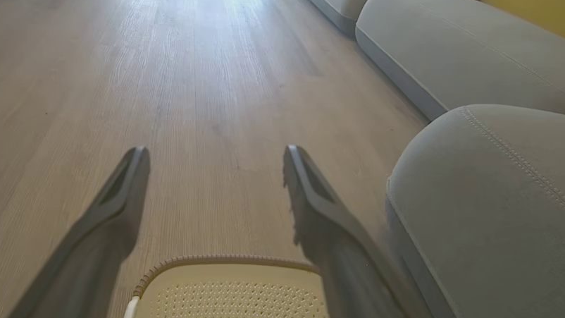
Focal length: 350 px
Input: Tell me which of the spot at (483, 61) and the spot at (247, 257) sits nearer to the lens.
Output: the spot at (247, 257)
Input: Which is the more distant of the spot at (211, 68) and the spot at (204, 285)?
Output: the spot at (211, 68)
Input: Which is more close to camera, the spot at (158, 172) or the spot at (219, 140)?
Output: the spot at (158, 172)
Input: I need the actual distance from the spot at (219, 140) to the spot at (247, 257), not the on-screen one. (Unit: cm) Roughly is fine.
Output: 47 cm
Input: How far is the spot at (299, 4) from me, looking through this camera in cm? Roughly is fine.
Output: 217 cm
